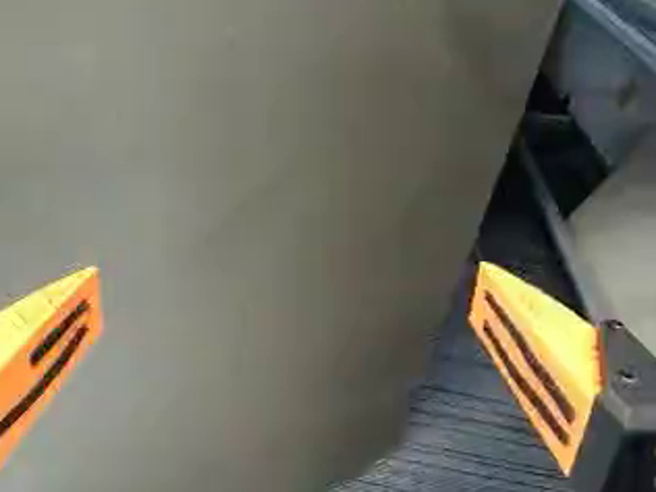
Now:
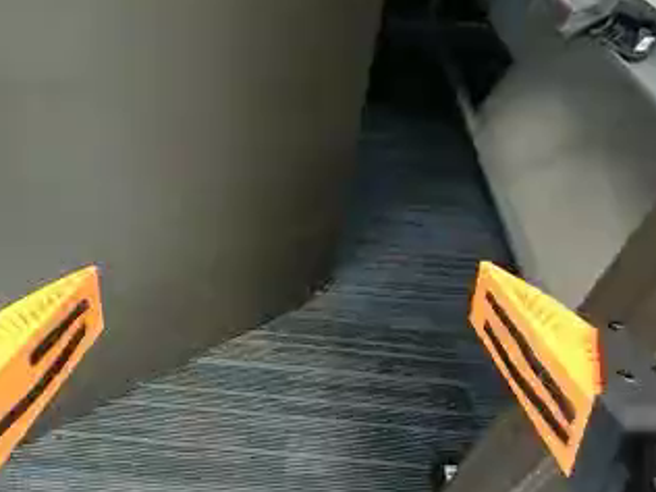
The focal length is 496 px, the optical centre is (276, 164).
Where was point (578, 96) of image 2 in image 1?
out of view
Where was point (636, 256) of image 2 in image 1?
out of view
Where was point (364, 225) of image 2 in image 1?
[436, 365]
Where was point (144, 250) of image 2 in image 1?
[170, 438]
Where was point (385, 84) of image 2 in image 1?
hidden
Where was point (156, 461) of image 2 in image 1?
out of view
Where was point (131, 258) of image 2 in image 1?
[153, 448]
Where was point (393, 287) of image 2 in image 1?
[475, 461]
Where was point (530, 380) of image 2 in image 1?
on the gripper
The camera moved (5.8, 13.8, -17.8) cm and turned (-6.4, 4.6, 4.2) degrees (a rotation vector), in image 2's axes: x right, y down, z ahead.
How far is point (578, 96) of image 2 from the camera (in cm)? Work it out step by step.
Match in image 1: out of view, so can't triangulate
Depth by eye: about 125.1 cm
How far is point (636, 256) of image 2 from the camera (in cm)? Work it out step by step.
Match in image 1: out of view, so can't triangulate
Depth by eye: about 36.2 cm
